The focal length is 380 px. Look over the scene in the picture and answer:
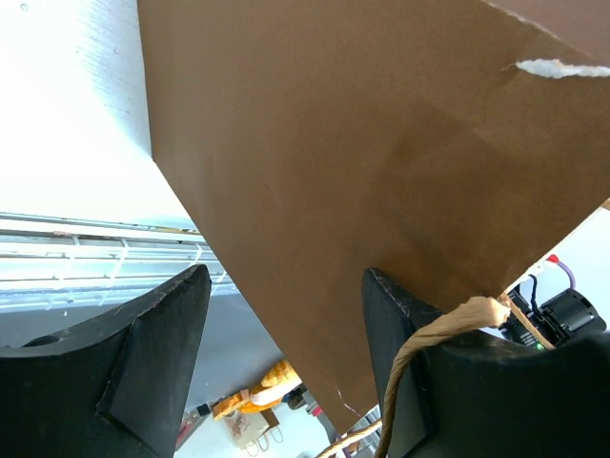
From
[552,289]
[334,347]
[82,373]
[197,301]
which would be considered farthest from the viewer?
[552,289]

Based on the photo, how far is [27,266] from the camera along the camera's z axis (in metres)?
0.34

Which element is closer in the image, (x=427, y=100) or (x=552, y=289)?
(x=427, y=100)

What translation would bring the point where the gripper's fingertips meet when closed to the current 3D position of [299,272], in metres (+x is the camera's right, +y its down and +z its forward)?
(0.006, 0.003, 0.035)

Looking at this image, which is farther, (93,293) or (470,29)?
(93,293)

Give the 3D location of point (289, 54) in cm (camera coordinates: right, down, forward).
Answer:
(-0.3, -6.5, 13.7)

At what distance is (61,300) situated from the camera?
39.3cm

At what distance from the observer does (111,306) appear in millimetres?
449

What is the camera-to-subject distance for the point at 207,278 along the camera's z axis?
15.1cm

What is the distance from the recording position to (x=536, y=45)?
0.260 feet

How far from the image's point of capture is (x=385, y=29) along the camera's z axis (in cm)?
10.4

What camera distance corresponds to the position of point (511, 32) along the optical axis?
0.269ft

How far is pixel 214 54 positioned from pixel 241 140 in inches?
1.69

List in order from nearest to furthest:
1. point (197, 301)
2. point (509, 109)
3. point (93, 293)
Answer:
point (509, 109)
point (197, 301)
point (93, 293)

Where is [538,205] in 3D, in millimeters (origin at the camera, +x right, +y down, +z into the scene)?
(57, -6, 87)

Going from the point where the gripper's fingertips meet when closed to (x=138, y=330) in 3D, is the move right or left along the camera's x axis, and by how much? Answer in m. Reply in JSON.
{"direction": "left", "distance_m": 0.032}

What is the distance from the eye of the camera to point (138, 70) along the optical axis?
0.28 meters

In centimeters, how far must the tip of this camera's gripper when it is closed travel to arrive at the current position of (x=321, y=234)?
2.4

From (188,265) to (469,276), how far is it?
42.6 centimetres

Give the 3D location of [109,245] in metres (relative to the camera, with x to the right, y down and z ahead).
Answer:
(-0.194, 0.013, 0.382)

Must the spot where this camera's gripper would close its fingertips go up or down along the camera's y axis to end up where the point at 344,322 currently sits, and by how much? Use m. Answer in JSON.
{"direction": "down", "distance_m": 0.023}

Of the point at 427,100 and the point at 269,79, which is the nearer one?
the point at 427,100

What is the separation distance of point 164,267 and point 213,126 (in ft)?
0.98

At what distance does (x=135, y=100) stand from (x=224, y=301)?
385 millimetres

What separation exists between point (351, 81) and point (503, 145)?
0.168ft

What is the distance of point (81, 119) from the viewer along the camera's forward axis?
0.911 ft

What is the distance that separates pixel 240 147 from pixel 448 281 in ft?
0.40
